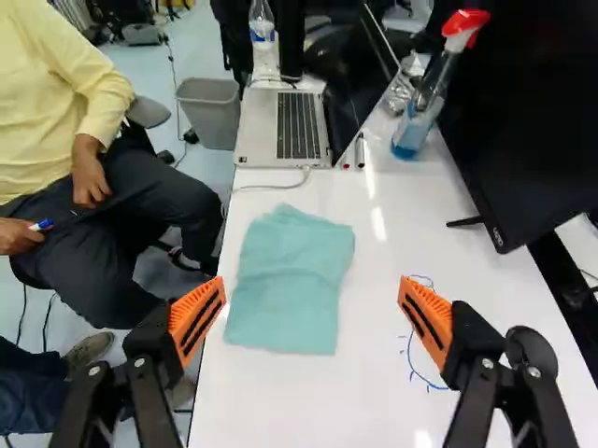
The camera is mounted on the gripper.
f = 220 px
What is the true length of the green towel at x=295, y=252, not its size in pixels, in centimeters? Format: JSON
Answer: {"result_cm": 23.8}
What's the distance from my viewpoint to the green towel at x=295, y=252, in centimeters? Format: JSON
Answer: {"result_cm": 38.3}
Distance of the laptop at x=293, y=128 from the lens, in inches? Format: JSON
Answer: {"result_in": 22.5}
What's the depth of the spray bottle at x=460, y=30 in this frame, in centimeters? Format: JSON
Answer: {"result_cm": 35.5}
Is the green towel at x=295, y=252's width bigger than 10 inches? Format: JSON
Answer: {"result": false}
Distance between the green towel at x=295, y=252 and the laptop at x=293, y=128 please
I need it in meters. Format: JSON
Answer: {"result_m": 0.355}
